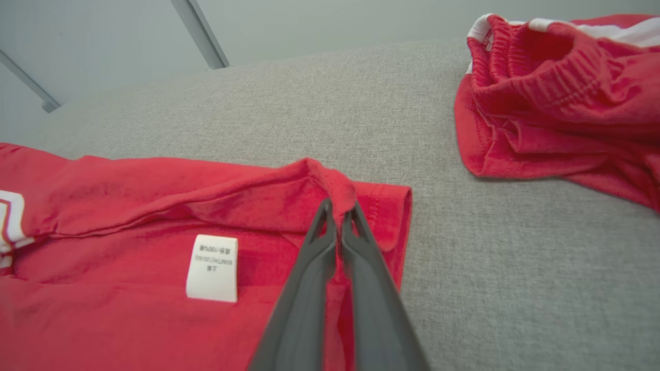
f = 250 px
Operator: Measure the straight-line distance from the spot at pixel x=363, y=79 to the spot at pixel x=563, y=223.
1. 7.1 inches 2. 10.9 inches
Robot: 1.
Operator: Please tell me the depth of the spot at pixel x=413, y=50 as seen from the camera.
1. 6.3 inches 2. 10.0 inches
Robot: 2.
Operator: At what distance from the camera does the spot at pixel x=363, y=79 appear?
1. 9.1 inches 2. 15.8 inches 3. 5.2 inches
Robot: 1.
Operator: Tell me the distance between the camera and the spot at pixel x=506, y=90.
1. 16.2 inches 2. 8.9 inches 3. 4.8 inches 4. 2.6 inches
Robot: 3.
